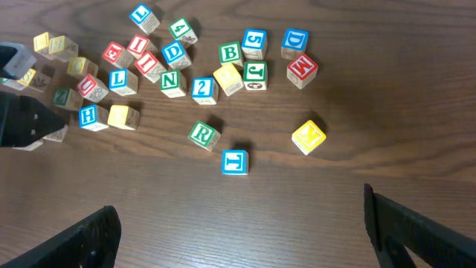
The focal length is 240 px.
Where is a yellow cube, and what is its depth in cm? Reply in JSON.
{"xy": [123, 119], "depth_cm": 35.3}
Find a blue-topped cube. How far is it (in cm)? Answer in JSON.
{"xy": [235, 167], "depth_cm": 30.6}
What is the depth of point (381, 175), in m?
0.300
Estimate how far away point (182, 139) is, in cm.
36.2
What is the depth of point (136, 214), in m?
0.350
